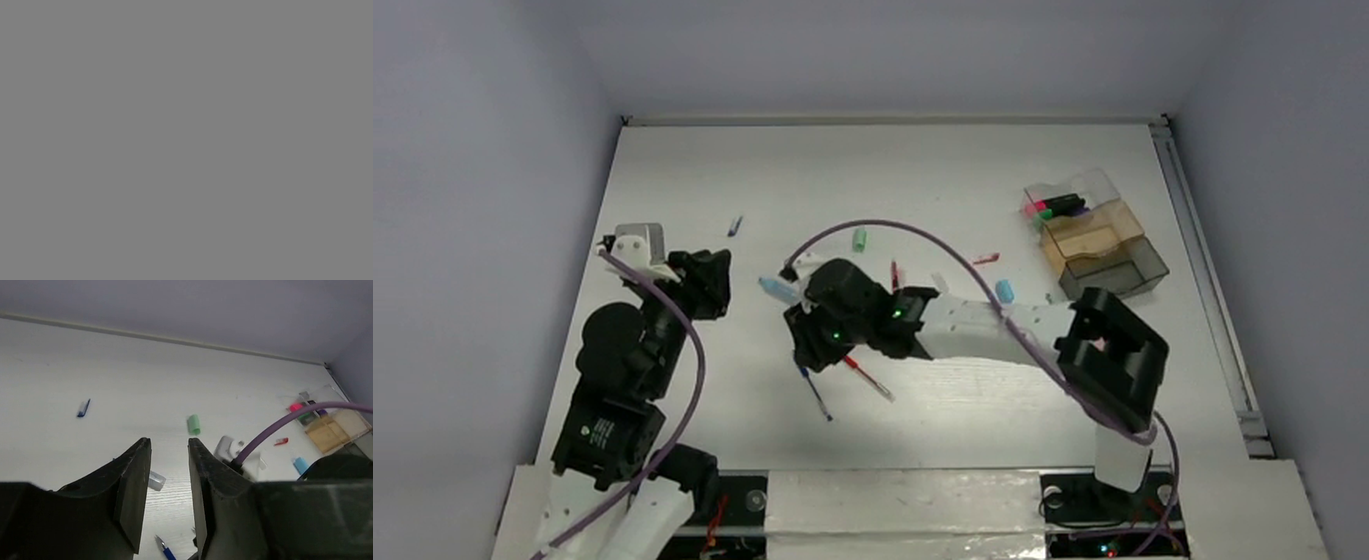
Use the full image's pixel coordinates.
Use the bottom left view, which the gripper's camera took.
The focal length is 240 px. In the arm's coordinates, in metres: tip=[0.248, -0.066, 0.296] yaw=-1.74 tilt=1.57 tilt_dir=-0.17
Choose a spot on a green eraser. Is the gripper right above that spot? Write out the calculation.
Green eraser: pixel (193, 423)
Going straight down, the gripper lands at: (121, 539)
Error right in the picture ≈ 0.121 m
Error up in the picture ≈ 0.233 m
Picture right, in the arm's axes = (cos(yaw), sin(yaw)) = (cos(-1.74), sin(-1.74)) = (-0.168, -0.986)
Picture up, in the arm's axes = (-sin(yaw), cos(yaw)) = (0.986, -0.168)
Move = error right × picture right + error up × picture up = 0.121 × (-0.168, -0.986) + 0.233 × (0.986, -0.168) = (0.209, -0.158) m
New position = tip + move = (0.248, -0.066) + (0.209, -0.158) = (0.457, -0.224) m
Length of the move = √(0.209² + (-0.158)²) = 0.262 m
Lined up (within 0.02 m)? 0.262 ≥ 0.02, so no
